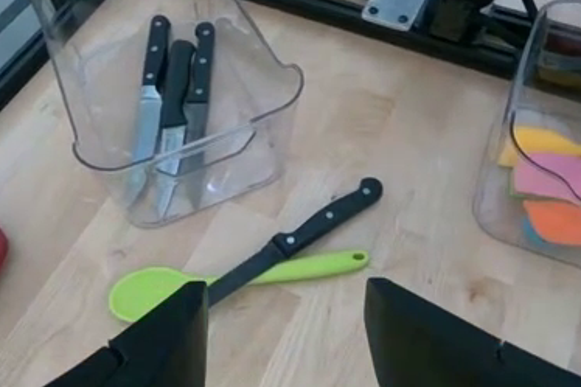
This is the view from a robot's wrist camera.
To swap the places of the spoon at <145, 292> and the knife at <309, 232>, which way in the image must the spoon at <145, 292> move, left or right?
Answer:
Right
From the camera's view, which side of the spoon at <145, 292> should I push, right or left, to slide it toward the knife at <309, 232>?
Answer:
Left
If a gradient fades the image to black at its top edge, which of the spoon at <145, 292> or the knife at <309, 232> would be dimmed more?
Answer:
The knife
